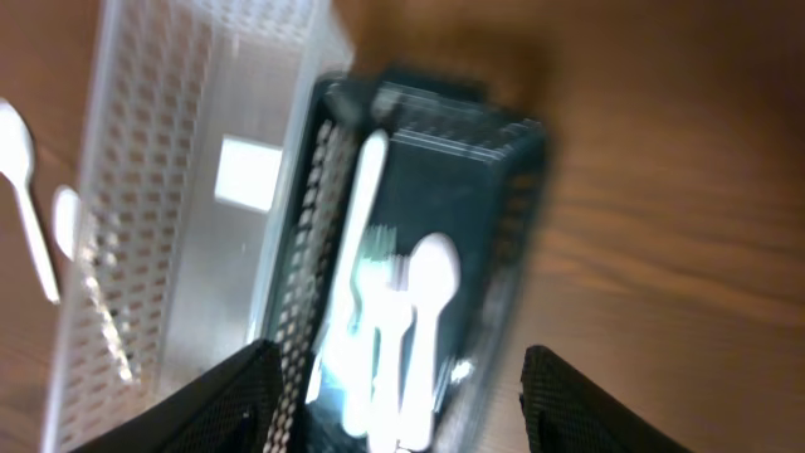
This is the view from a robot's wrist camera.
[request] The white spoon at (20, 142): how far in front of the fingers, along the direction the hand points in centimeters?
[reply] About 26.1 cm
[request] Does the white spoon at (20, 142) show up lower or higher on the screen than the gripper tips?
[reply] Higher
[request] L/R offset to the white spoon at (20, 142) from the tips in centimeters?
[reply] Left by 31.7 cm
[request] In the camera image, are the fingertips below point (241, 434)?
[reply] No
